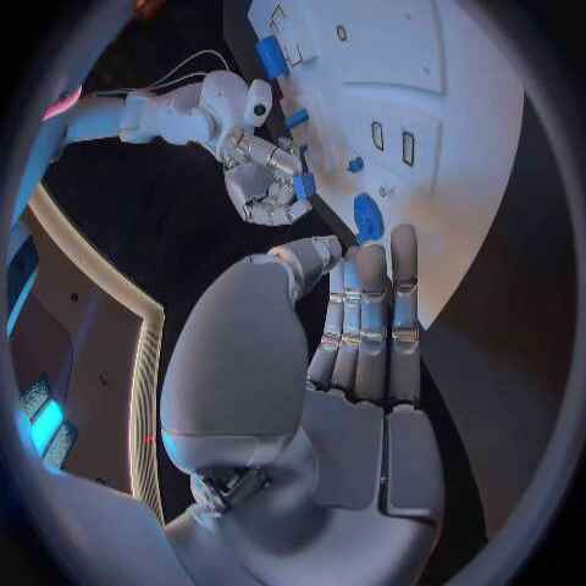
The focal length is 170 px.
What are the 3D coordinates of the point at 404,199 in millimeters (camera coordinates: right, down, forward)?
(116, -79, 140)

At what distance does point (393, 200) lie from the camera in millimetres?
158

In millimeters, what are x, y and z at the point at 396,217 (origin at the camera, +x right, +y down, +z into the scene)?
(123, -73, 169)

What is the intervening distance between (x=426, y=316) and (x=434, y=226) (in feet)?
0.392

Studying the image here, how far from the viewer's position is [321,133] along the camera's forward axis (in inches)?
8.19

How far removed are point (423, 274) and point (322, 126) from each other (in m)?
0.216

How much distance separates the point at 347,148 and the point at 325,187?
0.531 feet

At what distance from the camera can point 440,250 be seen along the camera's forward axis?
123 mm

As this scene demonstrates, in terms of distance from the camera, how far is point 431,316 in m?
0.178

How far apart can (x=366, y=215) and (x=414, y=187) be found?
0.300 ft

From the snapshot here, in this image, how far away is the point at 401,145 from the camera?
3.92 inches

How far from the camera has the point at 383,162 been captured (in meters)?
0.132

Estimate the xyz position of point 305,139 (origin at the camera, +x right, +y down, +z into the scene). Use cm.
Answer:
(2.1, -23.3, 25.9)

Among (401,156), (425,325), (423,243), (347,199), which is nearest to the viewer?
(401,156)

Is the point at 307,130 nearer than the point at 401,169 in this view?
No

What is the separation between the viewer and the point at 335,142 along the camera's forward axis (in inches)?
7.84

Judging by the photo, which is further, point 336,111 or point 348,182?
point 348,182

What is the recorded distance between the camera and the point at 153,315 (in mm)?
1246

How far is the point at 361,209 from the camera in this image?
0.216 metres

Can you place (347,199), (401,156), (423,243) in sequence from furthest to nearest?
1. (347,199)
2. (423,243)
3. (401,156)

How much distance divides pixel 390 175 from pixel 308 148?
0.198 meters

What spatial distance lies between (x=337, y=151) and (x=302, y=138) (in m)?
0.107
